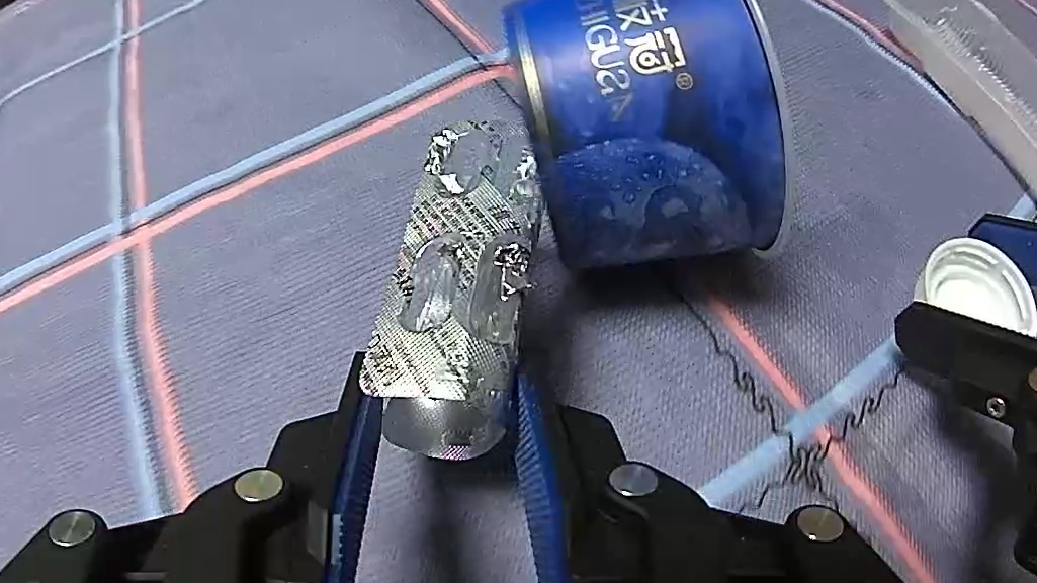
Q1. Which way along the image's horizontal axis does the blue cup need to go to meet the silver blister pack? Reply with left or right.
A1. left

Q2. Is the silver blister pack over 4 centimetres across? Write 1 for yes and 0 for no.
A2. 0

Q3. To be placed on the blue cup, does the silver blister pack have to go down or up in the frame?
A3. up

